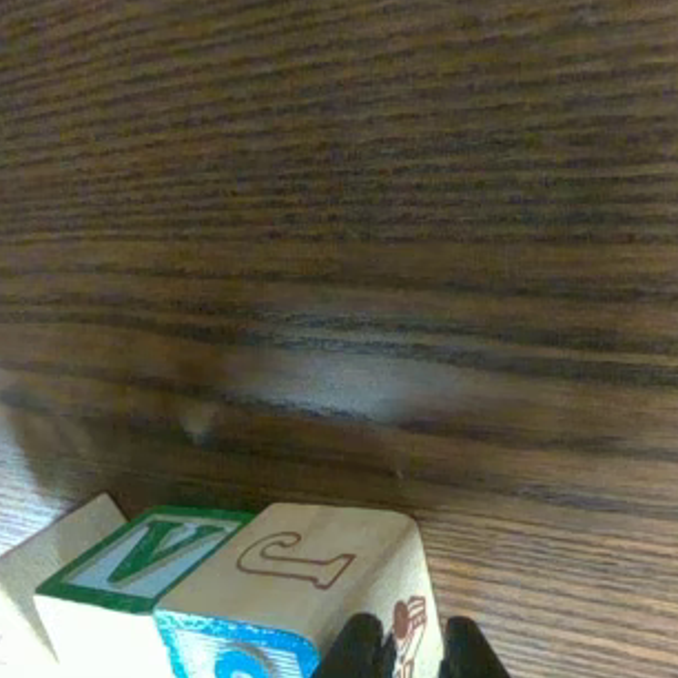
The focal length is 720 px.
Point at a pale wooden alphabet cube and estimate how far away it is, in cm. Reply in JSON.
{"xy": [204, 603], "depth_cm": 10.3}
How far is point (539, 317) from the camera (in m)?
0.094
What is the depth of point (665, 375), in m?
0.089
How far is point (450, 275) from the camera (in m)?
0.097
